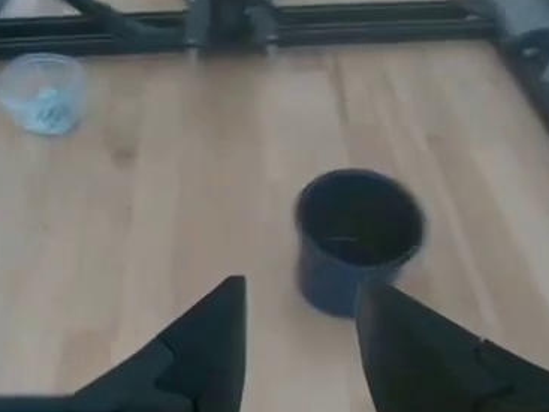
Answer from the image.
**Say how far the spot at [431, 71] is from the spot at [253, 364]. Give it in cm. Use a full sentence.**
A string stretched from the spot at [431, 71] to the spot at [253, 364] would measure 46.7 cm.

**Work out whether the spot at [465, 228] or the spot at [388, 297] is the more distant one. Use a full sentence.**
Between the spot at [388, 297] and the spot at [465, 228], the one that lies farther from the camera is the spot at [465, 228].

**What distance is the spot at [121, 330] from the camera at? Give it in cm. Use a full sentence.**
The distance between the lens and the spot at [121, 330] is 40.5 cm.

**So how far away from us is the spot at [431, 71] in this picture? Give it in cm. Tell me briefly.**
The depth of the spot at [431, 71] is 66.1 cm.

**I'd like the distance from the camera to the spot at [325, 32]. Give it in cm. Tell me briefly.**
The depth of the spot at [325, 32] is 68.8 cm.

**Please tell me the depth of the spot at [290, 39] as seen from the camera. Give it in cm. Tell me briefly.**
The spot at [290, 39] sits 68.5 cm from the camera.

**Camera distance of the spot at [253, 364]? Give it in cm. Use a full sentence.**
The photo places the spot at [253, 364] at a depth of 39.1 cm.

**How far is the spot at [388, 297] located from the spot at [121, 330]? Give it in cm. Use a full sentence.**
The spot at [121, 330] lies at a distance from the spot at [388, 297] of about 36.1 cm.

